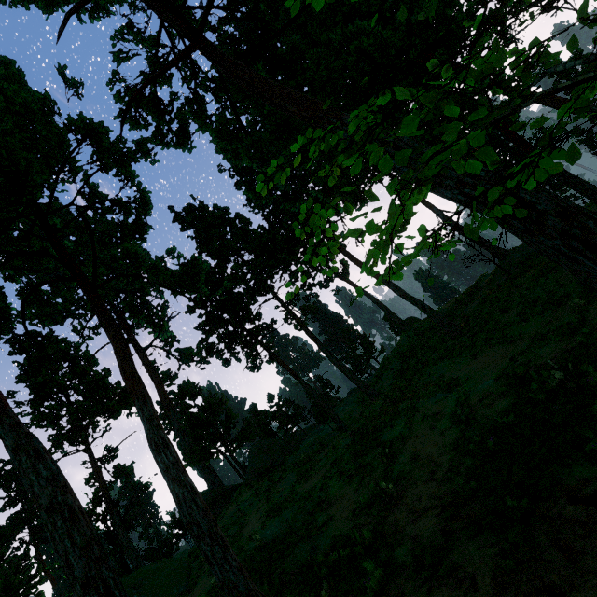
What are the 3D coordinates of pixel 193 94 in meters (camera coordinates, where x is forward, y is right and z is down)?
(13.73, -4.83, -9.38)

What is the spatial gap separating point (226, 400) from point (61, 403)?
51.8 feet

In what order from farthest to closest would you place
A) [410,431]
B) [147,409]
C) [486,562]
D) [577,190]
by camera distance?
[577,190] > [410,431] > [147,409] > [486,562]

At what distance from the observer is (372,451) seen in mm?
15438

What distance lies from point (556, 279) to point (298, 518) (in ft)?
61.0

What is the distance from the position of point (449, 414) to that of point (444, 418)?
0.87ft

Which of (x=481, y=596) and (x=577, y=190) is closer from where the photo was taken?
(x=481, y=596)

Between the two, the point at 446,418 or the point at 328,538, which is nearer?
the point at 328,538

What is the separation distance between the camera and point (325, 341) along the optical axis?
70312 mm

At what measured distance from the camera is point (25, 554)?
2307 inches

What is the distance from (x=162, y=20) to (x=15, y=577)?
44.0 metres

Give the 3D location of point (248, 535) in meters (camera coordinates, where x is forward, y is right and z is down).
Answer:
(15.98, -2.67, 12.71)

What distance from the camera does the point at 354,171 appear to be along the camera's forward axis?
1944 millimetres

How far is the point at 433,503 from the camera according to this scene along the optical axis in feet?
26.9

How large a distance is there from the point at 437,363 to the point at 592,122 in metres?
40.6

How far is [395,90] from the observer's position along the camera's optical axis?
1.78 meters

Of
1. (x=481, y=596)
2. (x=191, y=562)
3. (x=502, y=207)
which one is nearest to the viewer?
(x=502, y=207)

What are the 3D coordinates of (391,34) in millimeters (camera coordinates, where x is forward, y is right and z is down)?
(12266, 3814, -10828)

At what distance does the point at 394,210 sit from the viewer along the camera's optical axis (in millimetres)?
1865

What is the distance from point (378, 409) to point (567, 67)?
23.4 meters

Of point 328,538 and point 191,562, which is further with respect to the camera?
point 191,562

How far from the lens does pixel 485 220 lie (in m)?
2.51

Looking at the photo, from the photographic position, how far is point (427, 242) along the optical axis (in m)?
2.35
